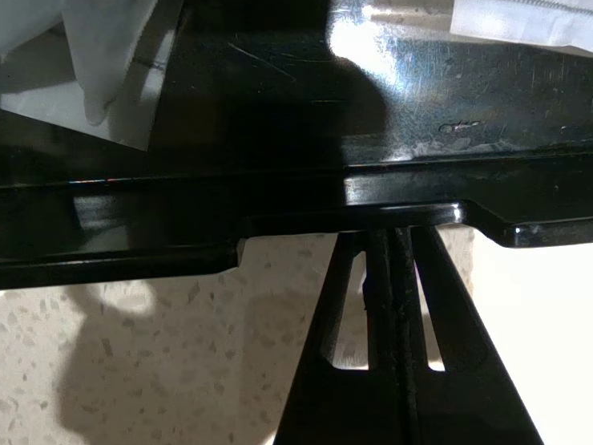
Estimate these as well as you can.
more remote of the spot at x=519, y=313 and the spot at x=150, y=93: spot at x=519, y=313
depth at the spot at x=239, y=28 (cm): 12
depth to the spot at x=203, y=39 (cm): 12
depth at the spot at x=534, y=267 (cm): 15
